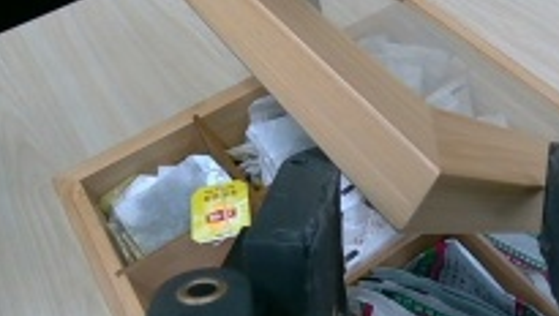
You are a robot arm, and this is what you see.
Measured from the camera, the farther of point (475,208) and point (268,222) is point (475,208).
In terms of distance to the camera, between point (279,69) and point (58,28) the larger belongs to point (58,28).
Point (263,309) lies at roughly seventy-four millimetres from the camera.
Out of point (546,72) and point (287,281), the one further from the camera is point (546,72).
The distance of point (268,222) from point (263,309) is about eleven millimetres.
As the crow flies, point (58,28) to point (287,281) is five hundred forty-four millimetres.
